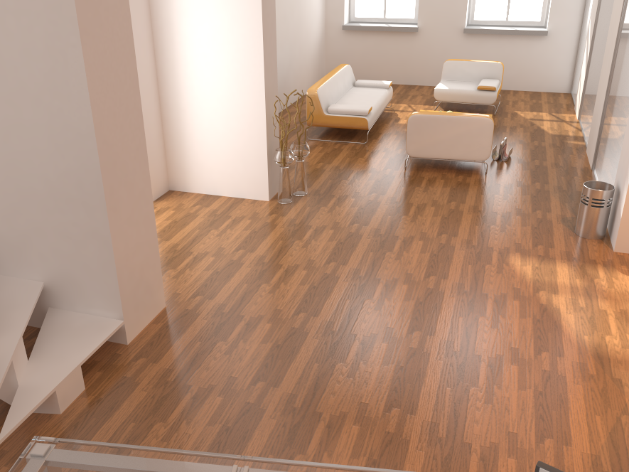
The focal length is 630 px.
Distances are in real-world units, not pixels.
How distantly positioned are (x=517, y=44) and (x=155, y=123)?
6.94 meters

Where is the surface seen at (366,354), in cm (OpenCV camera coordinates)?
(33, 75, 398)

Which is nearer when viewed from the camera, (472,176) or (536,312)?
(536,312)

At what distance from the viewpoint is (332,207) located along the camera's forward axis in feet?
20.2

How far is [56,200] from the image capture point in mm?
3753

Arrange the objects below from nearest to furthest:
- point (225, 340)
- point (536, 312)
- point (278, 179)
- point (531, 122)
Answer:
point (225, 340), point (536, 312), point (278, 179), point (531, 122)

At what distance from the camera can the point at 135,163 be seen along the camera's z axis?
390 centimetres

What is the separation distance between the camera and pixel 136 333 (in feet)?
13.7

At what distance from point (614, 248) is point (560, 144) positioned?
3081 mm

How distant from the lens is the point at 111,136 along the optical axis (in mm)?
3632

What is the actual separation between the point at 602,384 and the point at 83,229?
3208mm

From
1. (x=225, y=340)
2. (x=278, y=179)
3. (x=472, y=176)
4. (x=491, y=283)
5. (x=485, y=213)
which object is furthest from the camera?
(x=472, y=176)

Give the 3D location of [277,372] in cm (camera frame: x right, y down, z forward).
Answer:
(-22, 83, 382)

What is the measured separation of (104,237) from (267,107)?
2.66 m

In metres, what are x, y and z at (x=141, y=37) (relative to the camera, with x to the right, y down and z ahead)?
(-1.60, -1.83, 5.77)

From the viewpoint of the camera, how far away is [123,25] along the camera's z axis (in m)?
3.61

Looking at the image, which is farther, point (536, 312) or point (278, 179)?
point (278, 179)

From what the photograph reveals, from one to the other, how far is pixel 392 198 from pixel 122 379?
349 centimetres

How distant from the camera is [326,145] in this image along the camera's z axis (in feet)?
26.4

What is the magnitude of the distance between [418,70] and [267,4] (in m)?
6.05

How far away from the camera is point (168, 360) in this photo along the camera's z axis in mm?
3930

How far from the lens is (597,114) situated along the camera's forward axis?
7.20 meters
